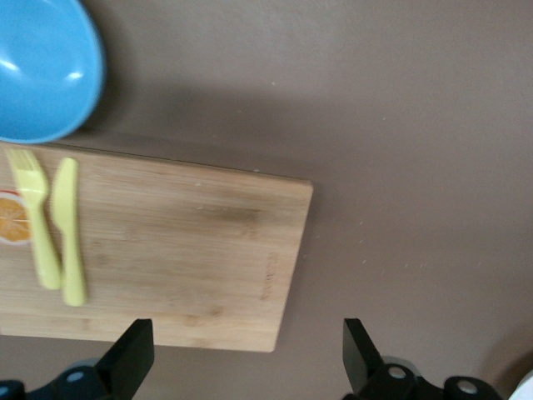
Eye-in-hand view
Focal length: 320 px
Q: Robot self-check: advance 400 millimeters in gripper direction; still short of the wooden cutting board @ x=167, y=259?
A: no
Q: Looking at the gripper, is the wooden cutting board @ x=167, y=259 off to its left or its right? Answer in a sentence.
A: The side of the gripper that the wooden cutting board @ x=167, y=259 is on is the left.
